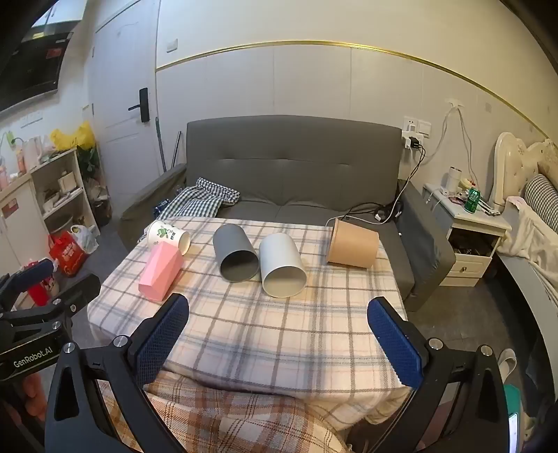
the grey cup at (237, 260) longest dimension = 4.4 inches
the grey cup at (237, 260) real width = 2.6 inches
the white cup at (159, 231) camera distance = 15.5 inches
